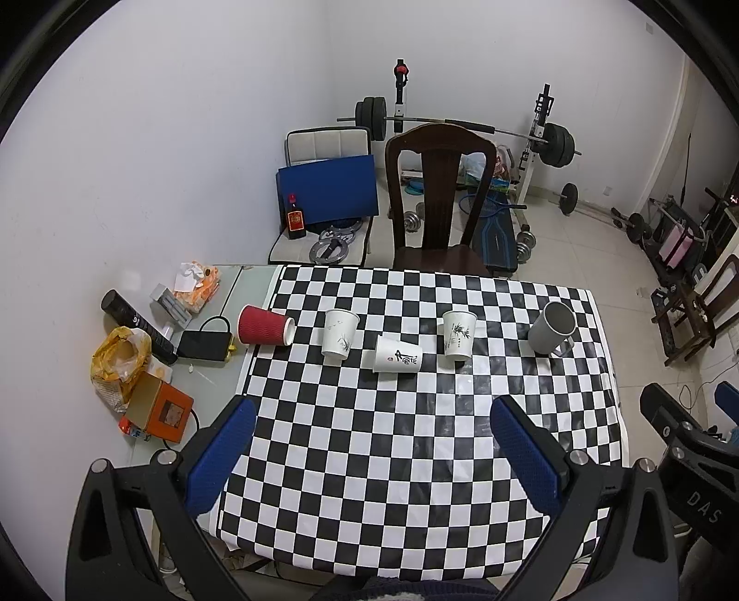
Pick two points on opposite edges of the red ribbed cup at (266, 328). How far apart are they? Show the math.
Actual span ≈ 7.1 cm
Opposite edges: (265, 344), (268, 310)
Apparent span = sqrt((268 - 265)^2 + (344 - 310)^2) = 34 px
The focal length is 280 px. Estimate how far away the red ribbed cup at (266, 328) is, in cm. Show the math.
Distance = focal length * actual span / apparent span = 280 * 7.1 / 34 = 58.5 cm
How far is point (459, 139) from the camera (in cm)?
85.6
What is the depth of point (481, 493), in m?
0.410
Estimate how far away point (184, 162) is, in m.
0.558
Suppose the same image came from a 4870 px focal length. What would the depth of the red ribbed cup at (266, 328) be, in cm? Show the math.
Distance = focal length * actual span / apparent span = 4870 * 7.1 / 34 = 1017.0 cm
